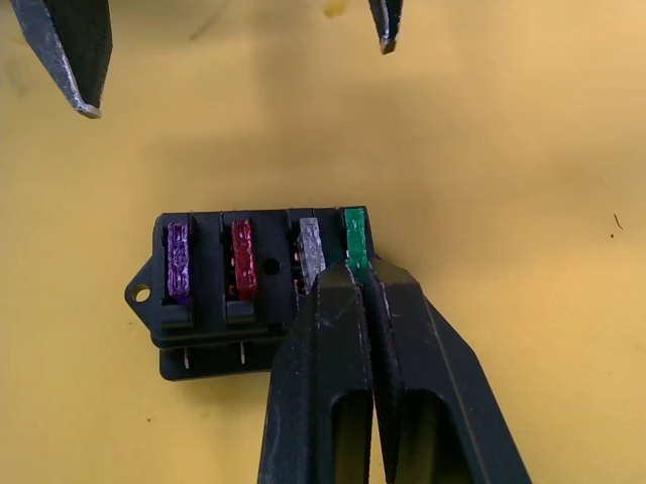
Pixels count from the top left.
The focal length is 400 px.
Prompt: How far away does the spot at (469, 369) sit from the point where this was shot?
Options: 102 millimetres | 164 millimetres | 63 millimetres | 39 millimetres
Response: 63 millimetres

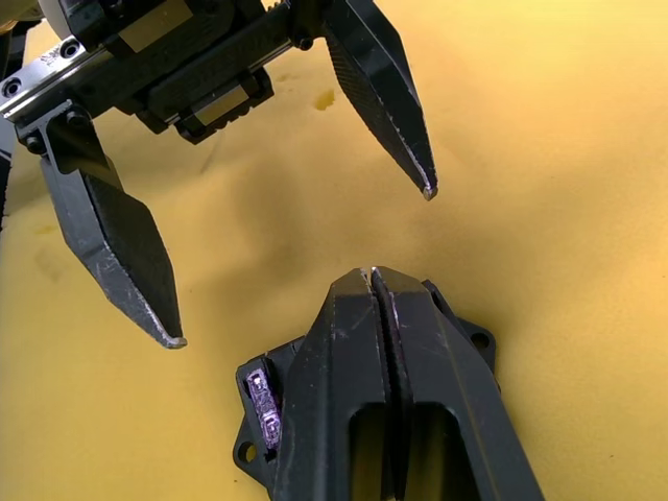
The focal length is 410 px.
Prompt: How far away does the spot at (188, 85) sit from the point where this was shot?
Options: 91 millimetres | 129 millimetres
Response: 129 millimetres

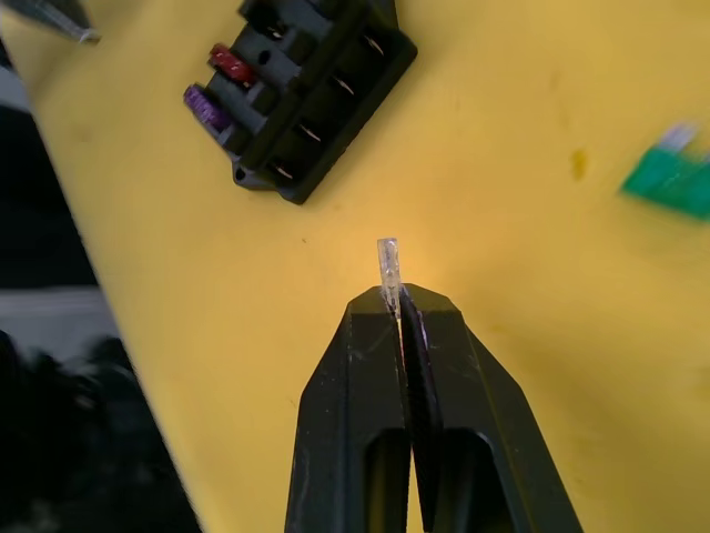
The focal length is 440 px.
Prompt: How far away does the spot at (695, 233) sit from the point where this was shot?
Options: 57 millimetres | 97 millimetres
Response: 97 millimetres

